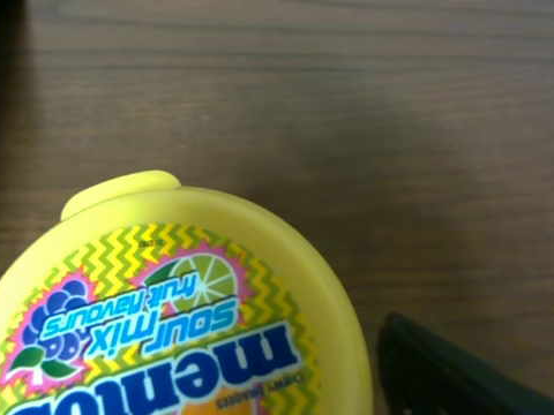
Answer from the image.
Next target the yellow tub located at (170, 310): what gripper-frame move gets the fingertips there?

left: 0.010 m, up: 0.025 m and back: 0.017 m

